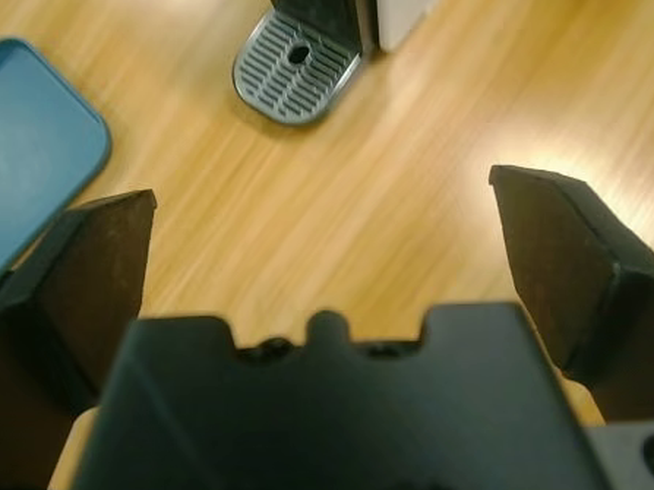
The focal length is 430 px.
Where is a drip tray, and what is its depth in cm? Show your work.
Position in the image: (291, 69)
Edges: (243, 47), (337, 97)
Size in pixels = √((337 - 243)² + (97 - 47)²) = 106 px
Real size ≈ 8.4 cm
Depth = focal length · real size / size in pixels = 430 · 8.4 / 106 = 34.1 cm
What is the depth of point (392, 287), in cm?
31.4
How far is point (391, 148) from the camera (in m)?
0.329
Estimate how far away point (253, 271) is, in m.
0.332
